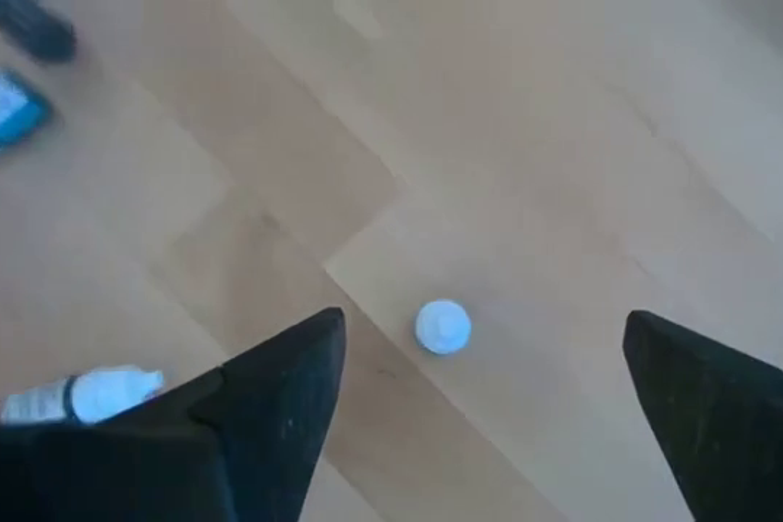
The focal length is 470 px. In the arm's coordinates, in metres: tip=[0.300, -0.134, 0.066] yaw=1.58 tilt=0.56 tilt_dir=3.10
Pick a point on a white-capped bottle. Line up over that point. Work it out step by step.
White-capped bottle: pixel (442, 326)
Where the gripper would land: (463, 346)
Gap right in the picture ≈ -0.009 m
Gap up in the picture ≈ 0.006 m
Picture right, in the arm's axes = (cos(yaw), sin(yaw)) = (cos(1.58), sin(1.58)) = (-0.009, 1.000)
Picture up, in the arm's axes = (-sin(yaw), cos(yaw)) = (-1.000, -0.009)
Move = gap right × picture right + gap up × picture up = -0.009 × (-0.009, 1.000) + 0.006 × (-1.000, -0.009) = (-0.006, -0.009) m
Target = tip + move = (0.300, -0.134) + (-0.006, -0.009) = (0.294, -0.143) m
Distance to move = √((-0.006)² + (-0.009)²) = 0.011 m
Lined up to begin with (within 0.02 m)? 0.011 < 0.02, so yes
